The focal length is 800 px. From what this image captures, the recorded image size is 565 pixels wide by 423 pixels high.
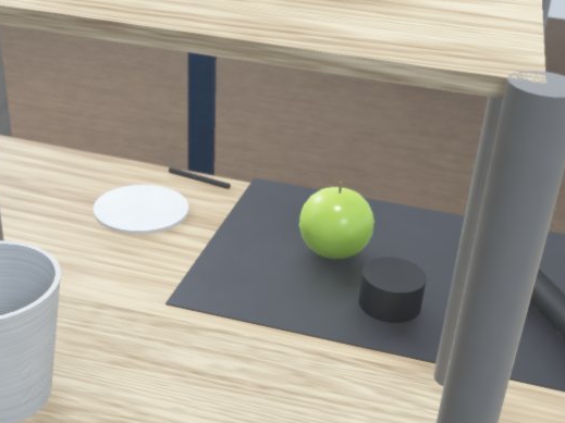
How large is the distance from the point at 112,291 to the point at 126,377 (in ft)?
0.358

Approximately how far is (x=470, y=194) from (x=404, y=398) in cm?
14.7

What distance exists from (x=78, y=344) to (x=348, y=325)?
7.71 inches

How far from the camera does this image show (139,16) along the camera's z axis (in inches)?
10.48

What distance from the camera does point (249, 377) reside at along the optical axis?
53.5cm

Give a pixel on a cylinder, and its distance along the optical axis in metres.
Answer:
[392,289], 0.594 metres

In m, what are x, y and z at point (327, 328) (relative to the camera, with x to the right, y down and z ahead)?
(0.033, 0.087, 0.594)

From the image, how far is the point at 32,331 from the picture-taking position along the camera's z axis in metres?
0.456

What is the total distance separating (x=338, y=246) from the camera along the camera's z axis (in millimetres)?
649

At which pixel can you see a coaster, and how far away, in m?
(140, 209), 0.729 m

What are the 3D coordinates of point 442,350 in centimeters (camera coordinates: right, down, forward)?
(10.6, 9.2, 52.9)

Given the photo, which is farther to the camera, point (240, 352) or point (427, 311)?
point (427, 311)

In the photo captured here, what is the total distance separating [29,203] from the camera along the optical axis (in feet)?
2.408

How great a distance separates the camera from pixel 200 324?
582mm

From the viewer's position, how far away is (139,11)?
27.2 cm

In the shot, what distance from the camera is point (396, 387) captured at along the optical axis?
535 millimetres

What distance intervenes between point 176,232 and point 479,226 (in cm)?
47.7
